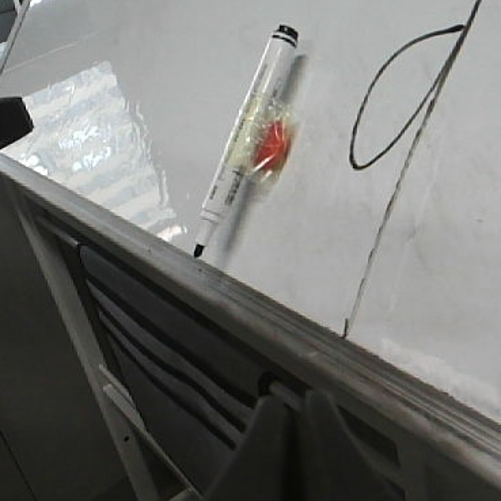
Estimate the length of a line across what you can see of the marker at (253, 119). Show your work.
Actual size ≈ 13.9 cm
Endpoints: (197, 257), (291, 27)
Apparent size = √((291 - 197)² + (257 - 27)²) = 248 px
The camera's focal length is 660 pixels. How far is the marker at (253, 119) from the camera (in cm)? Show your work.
Distance from the camera = focal length · actual size / apparent size = 660 · 13.9 / 248 = 37.0 cm
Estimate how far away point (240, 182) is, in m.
0.379
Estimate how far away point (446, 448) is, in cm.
24.3
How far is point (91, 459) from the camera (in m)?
1.285
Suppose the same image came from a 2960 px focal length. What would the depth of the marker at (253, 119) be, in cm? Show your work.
Distance from the camera = focal length · actual size / apparent size = 2960 · 13.9 / 248 = 165.9 cm
